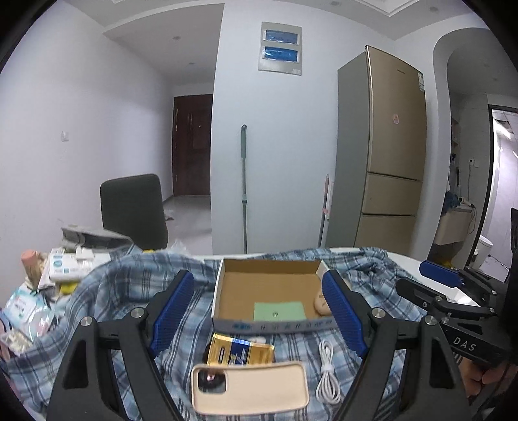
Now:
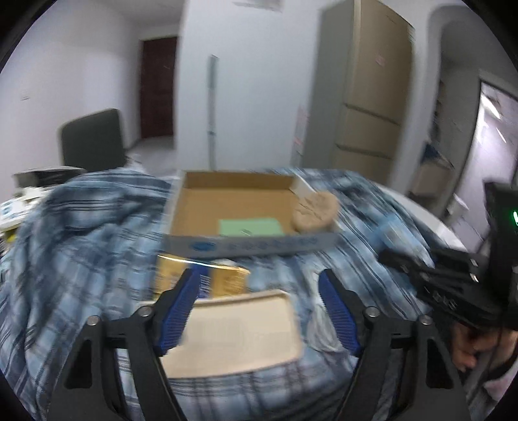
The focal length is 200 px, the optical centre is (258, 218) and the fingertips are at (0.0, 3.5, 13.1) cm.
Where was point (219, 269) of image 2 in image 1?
[256, 346]
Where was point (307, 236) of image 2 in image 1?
[325, 318]
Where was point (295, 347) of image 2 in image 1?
[305, 399]
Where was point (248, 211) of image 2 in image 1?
[278, 295]
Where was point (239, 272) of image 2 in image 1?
[270, 349]
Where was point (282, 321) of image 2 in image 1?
[297, 382]
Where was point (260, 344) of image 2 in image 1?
[280, 397]
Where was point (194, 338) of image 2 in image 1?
[231, 391]
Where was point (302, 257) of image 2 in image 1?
[320, 335]
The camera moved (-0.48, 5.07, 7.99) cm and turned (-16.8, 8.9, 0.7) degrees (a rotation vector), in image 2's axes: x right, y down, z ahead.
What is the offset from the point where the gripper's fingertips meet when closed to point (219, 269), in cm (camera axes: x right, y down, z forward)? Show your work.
Match in image 1: (256, 346)
Lens distortion: too large to triangulate
Depth by eye ~ 18.7 cm
Right of the camera ~ -3.8 cm
Down from the camera ~ 4.9 cm
Offset = (right, down, depth) - fingertips = (-3.8, 4.9, 18.7) - (0.0, 3.5, 13.1) = (-3.8, 1.4, 5.6) cm
Between the fingers? no
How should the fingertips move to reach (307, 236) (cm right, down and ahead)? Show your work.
Match in image 1: (325, 318)
Lens distortion: too large to triangulate
Depth by eye ~ 25.3 cm
Right of the camera = (x - centre x) * depth / focal length = (307 - 258) * 25.3 / 200 = 6.2 cm
Down from the camera = (y - centre y) * depth / focal length = (236 - 218) * 25.3 / 200 = 2.3 cm
Offset = (right, down, depth) - fingertips = (6.2, 2.3, 25.3) - (0.0, 3.5, 13.1) = (6.2, -1.2, 12.2) cm
Between the fingers? no
